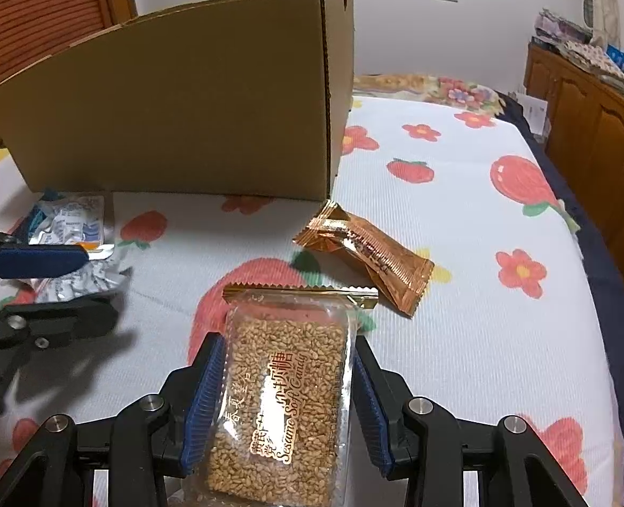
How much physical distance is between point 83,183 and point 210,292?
6.84 inches

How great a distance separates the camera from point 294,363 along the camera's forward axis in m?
0.110

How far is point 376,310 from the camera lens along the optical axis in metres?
0.146

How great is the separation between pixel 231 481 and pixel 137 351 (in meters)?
0.080

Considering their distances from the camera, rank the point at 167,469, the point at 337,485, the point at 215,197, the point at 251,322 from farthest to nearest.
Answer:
1. the point at 215,197
2. the point at 251,322
3. the point at 337,485
4. the point at 167,469

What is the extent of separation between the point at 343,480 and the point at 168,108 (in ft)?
0.642

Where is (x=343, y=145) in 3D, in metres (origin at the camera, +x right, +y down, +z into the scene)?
(0.026, -0.086, 0.253)

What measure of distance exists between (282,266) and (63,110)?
19.2 centimetres

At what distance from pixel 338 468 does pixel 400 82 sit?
1.284 meters

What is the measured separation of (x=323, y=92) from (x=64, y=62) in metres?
0.165

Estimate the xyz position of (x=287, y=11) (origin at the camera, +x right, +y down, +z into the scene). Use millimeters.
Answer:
(-8, -108, 118)

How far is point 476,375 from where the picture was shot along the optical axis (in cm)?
12.0

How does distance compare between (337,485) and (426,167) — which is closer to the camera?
(337,485)

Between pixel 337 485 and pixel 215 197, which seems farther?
pixel 215 197

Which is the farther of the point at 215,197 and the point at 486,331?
the point at 215,197

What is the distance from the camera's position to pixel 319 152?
175 millimetres

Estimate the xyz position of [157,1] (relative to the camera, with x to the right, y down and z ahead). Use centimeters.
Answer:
(-97.7, -169.1, 151.9)

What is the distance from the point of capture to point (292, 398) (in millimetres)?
100

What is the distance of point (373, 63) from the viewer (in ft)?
5.841

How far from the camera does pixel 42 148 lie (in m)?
0.195

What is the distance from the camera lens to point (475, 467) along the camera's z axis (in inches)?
2.48

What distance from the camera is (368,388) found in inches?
3.45

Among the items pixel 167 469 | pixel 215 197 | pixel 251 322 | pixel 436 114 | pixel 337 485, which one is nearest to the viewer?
pixel 167 469
